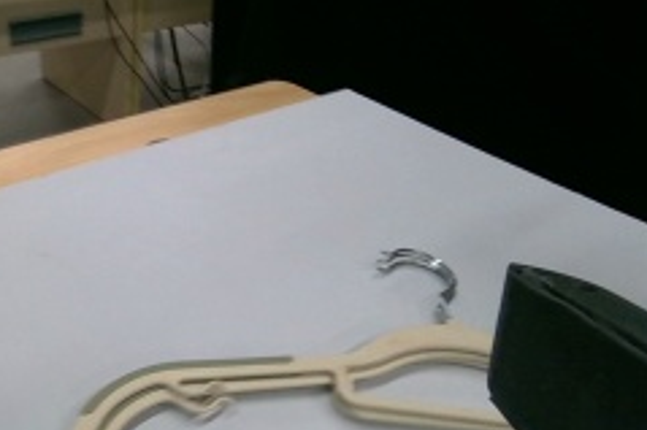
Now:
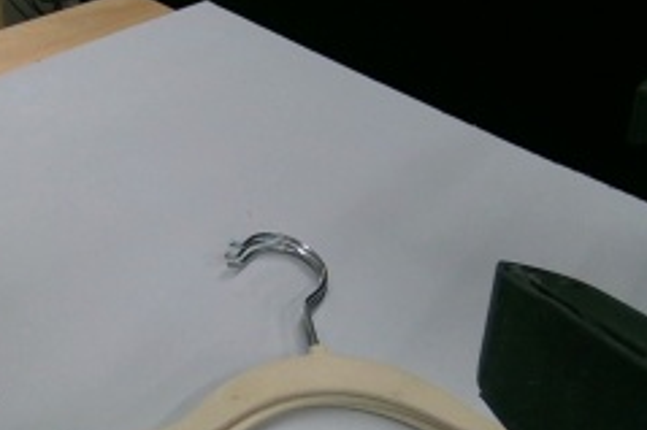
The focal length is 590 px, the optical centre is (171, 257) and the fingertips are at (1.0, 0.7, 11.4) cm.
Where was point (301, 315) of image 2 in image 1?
[435, 307]
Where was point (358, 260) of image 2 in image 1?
[479, 275]
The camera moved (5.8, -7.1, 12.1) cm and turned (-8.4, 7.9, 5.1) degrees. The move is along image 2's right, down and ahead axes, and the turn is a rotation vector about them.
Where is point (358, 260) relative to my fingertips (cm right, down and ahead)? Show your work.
In image 1: (479, 275)
Lens distortion: small
Without the rotation = (479, 275) rotated by (8.4, -7.9, -5.1) degrees = (381, 167)
Shift in y = 167 − 260 = -93 px
Pixels from centre = 167 − 257 = -90 px
Depth = (focal length × move down − pixels from centre × move ahead) / shift = (590 × (-7.1) − (-90) × 12.1) / (-93) = (-4189 − (-1089)) / (-93) = -3100 / (-93) = 33.3 cm
Right of the camera = (x − centre x) × depth / focal length = (358 − 171) × 33.3 / 590 = 10.6 cm
Down from the camera = (y − centre y) × depth / focal length = (260 − 257) × 33.3 / 590 = 0.2 cm
From the fingertips = (right, down, depth) − fingertips = (10.6, 0.2, 33.3) − (1.0, 0.7, 11.4) = (9.6, -0.5, 21.9) cm
Between the fingers? no
